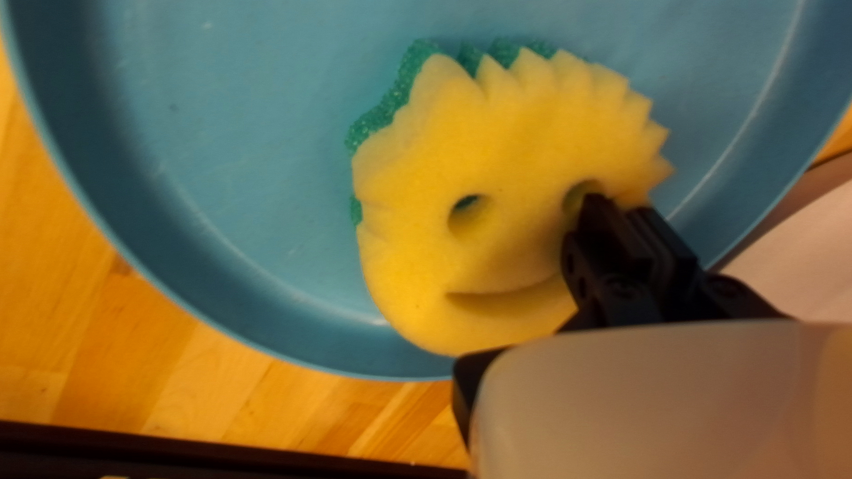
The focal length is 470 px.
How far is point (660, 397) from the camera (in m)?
0.07
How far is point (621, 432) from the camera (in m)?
0.06
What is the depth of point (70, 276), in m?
0.16
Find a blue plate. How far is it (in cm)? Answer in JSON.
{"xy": [196, 97], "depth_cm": 13.4}
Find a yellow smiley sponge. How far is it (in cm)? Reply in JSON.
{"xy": [510, 128], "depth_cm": 12.7}
